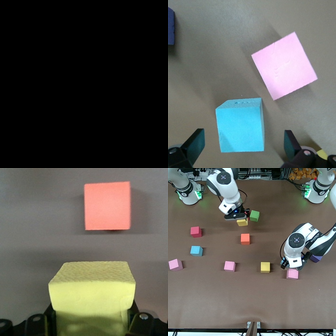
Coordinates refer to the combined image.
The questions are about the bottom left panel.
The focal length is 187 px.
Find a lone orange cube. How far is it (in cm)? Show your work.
Location: (107, 206)
Edge pixels: (107, 182), (107, 230)
Apparent size = 230 - 182 = 48 px
Actual size ≈ 6.2 cm
Depth = focal length · actual size / apparent size = 187 · 6.2 / 48 = 24.2 cm
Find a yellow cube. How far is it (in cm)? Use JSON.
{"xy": [93, 290], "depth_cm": 11.9}
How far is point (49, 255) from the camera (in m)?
0.33
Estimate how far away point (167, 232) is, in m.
0.29
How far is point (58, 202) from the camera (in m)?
0.32
